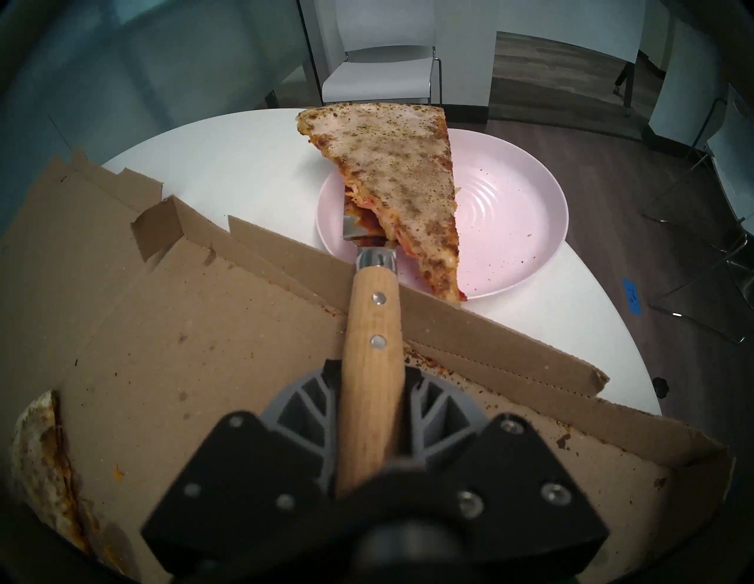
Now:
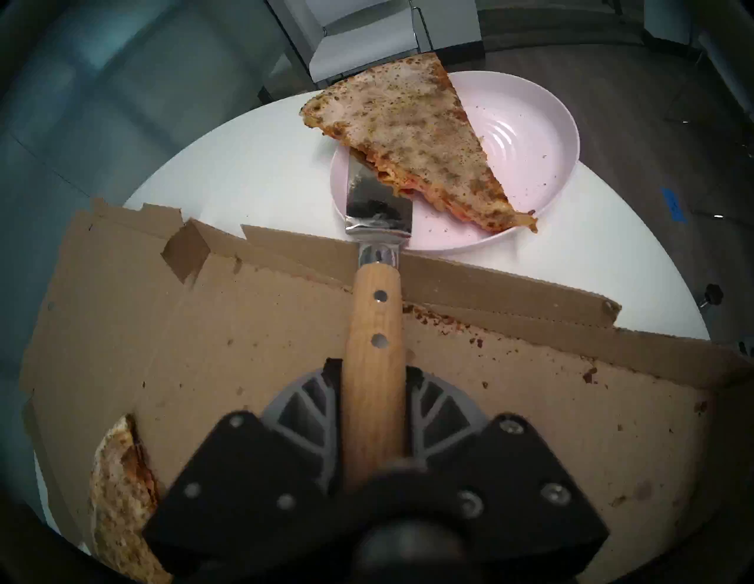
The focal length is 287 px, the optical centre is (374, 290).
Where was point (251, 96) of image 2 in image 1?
[258, 96]
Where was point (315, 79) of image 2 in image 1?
[324, 99]
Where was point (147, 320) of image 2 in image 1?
[95, 292]
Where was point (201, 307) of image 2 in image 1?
[158, 293]
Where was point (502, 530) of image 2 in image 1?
on the gripper
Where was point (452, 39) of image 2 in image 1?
[462, 98]
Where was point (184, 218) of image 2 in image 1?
[164, 194]
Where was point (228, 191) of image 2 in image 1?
[218, 179]
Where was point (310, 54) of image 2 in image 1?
[326, 74]
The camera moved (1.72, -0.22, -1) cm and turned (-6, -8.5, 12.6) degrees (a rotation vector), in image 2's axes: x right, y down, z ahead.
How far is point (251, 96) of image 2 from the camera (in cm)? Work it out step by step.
Same point in image 1: (258, 96)
Lens distortion: too large to triangulate
Depth ≈ 112.4 cm
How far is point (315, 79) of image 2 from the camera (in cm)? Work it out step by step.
Same point in image 1: (324, 99)
Lens distortion: too large to triangulate
Depth ≈ 110.6 cm
